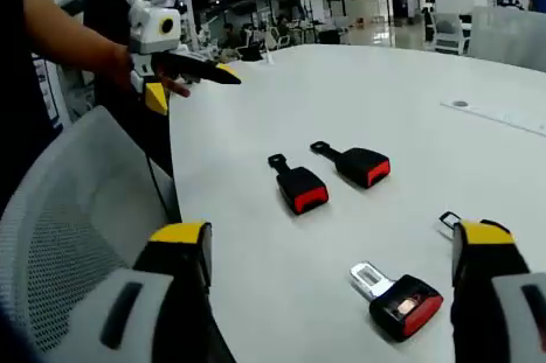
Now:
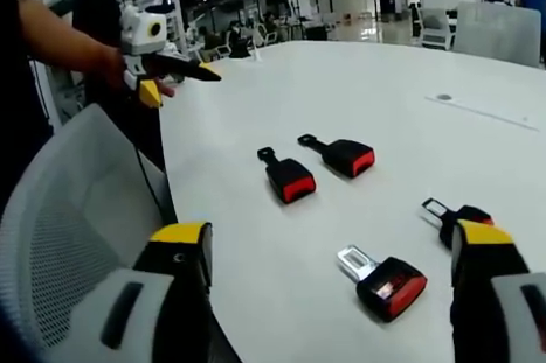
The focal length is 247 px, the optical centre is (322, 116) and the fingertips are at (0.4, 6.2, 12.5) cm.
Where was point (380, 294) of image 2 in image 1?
[395, 315]
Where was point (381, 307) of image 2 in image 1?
[395, 327]
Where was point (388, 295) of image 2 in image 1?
[403, 316]
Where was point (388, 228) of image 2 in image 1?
[403, 242]
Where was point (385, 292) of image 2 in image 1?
[400, 312]
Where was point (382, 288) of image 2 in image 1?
[397, 308]
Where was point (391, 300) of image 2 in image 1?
[405, 321]
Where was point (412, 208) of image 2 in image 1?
[428, 222]
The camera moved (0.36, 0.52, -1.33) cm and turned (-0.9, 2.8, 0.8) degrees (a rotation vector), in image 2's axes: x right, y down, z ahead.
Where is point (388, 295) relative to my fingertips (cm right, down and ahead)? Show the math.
Match in image 1: (403, 316)
Lens distortion: too large to triangulate
Depth ≈ 15.2 cm
Right of the camera ≈ 5.2 cm
Down from the camera ≈ 14.2 cm
Offset = (right, down, depth) − fingertips = (5.2, 14.2, 15.2) − (0.4, 6.2, 12.5) = (4.8, 8.0, 2.7) cm
Between the fingers? no
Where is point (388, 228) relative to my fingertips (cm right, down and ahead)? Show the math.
Match in image 1: (403, 242)
Lens distortion: too large to triangulate
Depth ≈ 25.0 cm
Right of the camera ≈ 7.5 cm
Down from the camera ≈ 12.5 cm
Offset = (right, down, depth) − fingertips = (7.5, 12.5, 25.0) − (0.4, 6.2, 12.5) = (7.1, 6.3, 12.5) cm
Between the fingers? no
